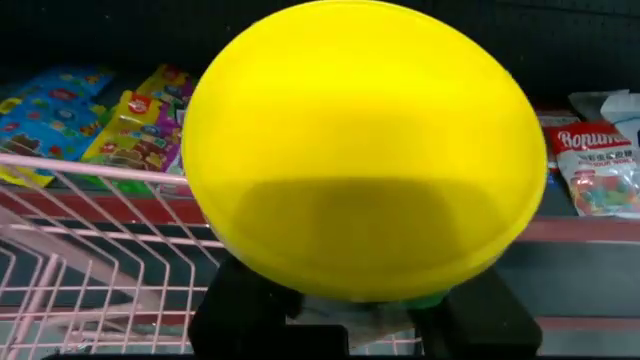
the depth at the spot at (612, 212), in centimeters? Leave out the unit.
50.2
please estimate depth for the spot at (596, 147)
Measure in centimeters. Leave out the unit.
53.7
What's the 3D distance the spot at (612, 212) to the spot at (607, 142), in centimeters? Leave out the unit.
12.3
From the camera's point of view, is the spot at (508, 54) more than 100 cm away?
no
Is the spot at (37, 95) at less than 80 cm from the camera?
yes
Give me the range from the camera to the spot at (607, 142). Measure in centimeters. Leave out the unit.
54.0
